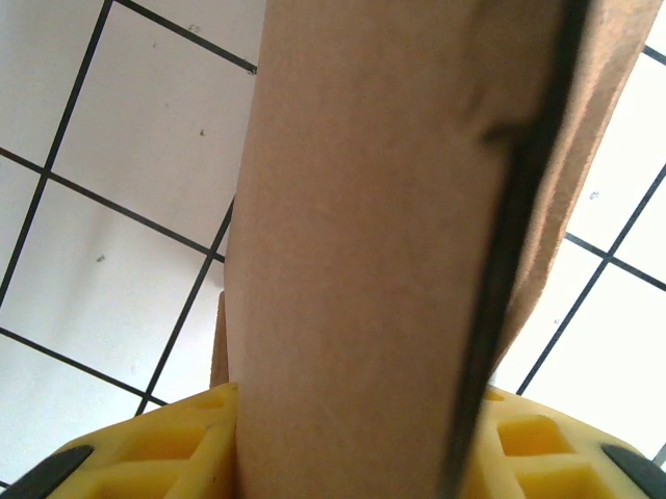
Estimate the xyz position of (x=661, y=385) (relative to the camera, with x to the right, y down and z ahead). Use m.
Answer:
(0.198, 0.080, 0.244)

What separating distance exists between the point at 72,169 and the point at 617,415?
0.349 meters

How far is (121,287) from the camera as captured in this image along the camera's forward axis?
0.236m

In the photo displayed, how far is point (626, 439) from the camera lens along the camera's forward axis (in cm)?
25.2

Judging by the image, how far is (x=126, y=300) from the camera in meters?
0.237

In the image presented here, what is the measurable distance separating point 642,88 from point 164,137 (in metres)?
0.252

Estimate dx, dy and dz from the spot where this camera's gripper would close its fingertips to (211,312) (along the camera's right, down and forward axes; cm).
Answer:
(-7.0, 0.1, 14.4)

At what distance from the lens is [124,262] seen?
0.764 ft

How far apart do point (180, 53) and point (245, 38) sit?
35 mm

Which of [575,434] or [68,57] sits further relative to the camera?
[68,57]

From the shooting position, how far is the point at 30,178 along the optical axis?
0.225m

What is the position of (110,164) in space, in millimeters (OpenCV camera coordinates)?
(-120, -48, 223)

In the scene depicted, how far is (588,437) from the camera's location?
0.067 metres

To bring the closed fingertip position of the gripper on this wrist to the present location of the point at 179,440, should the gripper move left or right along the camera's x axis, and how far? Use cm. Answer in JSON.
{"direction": "left", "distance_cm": 2.8}

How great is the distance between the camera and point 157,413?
0.244 ft

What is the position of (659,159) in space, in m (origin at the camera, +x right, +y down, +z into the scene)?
(0.176, -0.050, 0.219)

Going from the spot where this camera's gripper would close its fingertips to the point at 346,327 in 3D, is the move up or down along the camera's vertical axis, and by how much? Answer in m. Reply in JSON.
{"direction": "up", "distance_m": 0.023}

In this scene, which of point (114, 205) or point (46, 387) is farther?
point (46, 387)

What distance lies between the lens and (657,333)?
23.8 cm

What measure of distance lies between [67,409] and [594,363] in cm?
32.1

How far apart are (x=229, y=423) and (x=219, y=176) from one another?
0.174m

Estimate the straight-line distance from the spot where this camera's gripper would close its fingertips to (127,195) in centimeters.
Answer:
18.6

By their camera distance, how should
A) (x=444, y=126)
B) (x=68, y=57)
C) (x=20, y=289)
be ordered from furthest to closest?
1. (x=20, y=289)
2. (x=68, y=57)
3. (x=444, y=126)

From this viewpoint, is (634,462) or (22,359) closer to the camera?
(634,462)

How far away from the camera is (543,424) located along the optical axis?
7.0 centimetres

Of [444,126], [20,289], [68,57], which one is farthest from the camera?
[20,289]

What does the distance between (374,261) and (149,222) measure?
0.201 metres
